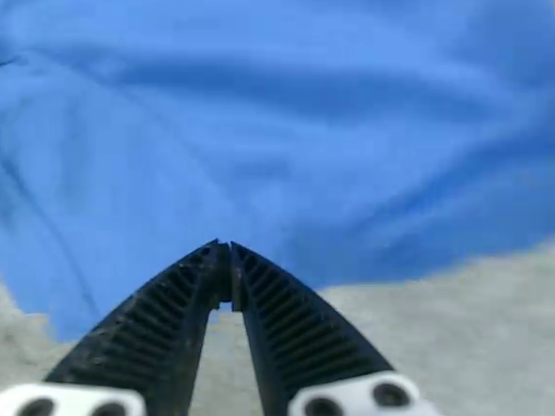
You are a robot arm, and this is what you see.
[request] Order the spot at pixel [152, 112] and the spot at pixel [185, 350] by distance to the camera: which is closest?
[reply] spot at pixel [185, 350]
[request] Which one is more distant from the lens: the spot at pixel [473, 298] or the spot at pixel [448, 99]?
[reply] spot at pixel [473, 298]
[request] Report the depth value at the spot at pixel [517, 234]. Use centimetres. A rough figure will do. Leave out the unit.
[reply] 18
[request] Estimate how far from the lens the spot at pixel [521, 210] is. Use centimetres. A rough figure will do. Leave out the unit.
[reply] 17
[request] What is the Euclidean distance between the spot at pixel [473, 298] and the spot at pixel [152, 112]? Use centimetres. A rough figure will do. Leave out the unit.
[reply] 15
